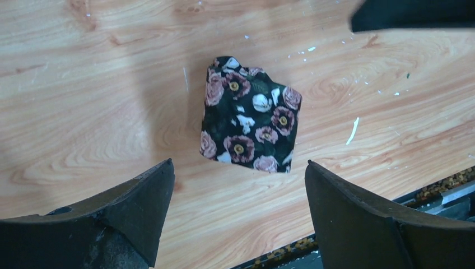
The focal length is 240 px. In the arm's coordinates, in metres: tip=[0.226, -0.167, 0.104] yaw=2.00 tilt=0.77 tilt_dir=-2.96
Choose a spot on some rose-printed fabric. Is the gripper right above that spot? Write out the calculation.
Rose-printed fabric: at (250, 123)
Going straight down, the gripper lands at: (227, 151)
Error right in the image ≈ 0.017 m
Error up in the image ≈ 0.022 m
Image right, in the arm's axes = (cos(yaw), sin(yaw)) = (cos(2.00), sin(2.00)) = (-0.416, 0.909)
Image up, in the arm's axes = (-sin(yaw), cos(yaw)) = (-0.909, -0.416)
Move = error right · image right + error up · image up = 0.017 · (-0.416, 0.909) + 0.022 · (-0.909, -0.416) = (-0.027, 0.006) m
Goal = tip + move = (0.226, -0.167) + (-0.027, 0.006) = (0.199, -0.161) m
Distance to move = √((-0.027)² + 0.006²) = 0.028 m
Lined up (within 0.02 m)? 0.028 ≥ 0.02, so no
